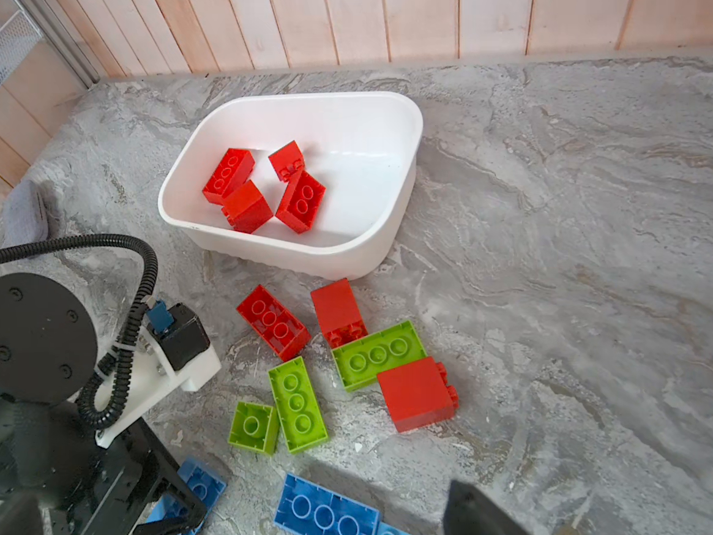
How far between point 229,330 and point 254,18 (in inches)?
16.50

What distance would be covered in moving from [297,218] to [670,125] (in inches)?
11.31

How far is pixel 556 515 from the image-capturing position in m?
0.28

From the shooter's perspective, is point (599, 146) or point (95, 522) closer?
point (95, 522)

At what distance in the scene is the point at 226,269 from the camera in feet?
1.36

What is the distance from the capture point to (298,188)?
407mm

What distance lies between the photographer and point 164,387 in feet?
0.77

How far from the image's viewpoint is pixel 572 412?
30.2 centimetres

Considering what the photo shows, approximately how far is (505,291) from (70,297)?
0.30 meters

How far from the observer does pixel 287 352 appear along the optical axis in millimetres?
333

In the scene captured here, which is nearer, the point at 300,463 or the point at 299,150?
the point at 300,463

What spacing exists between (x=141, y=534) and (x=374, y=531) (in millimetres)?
147

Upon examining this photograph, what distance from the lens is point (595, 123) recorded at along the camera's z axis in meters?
0.41

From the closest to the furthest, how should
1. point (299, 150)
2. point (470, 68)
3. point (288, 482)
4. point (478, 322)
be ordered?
point (288, 482)
point (478, 322)
point (299, 150)
point (470, 68)

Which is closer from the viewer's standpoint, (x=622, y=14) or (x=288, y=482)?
(x=288, y=482)

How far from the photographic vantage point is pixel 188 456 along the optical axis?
29.9 centimetres

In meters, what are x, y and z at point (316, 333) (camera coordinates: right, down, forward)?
(-0.037, 0.054, 0.358)

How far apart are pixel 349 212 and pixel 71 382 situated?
0.985ft

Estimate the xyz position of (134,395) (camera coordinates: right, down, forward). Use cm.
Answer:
(-13.2, 7.2, 22.0)

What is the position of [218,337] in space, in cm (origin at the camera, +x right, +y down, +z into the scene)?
(-13.2, 6.3, 37.5)

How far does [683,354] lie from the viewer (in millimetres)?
311

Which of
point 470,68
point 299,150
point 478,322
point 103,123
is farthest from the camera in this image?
point 103,123

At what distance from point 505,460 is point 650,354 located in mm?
107
